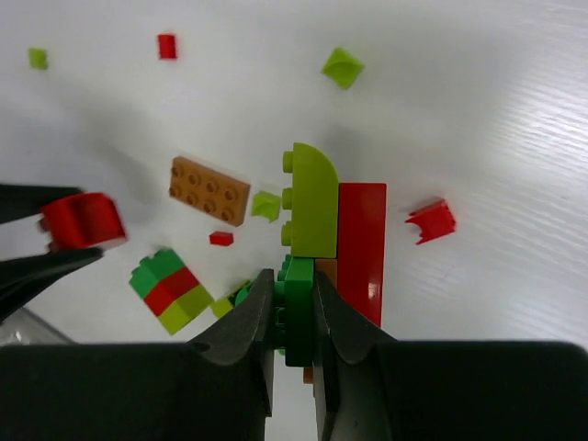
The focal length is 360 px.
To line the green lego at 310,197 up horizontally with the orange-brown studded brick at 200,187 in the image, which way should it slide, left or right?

Left.

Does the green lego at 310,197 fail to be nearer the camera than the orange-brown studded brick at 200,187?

No.

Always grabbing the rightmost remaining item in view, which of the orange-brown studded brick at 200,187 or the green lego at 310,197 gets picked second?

The orange-brown studded brick.

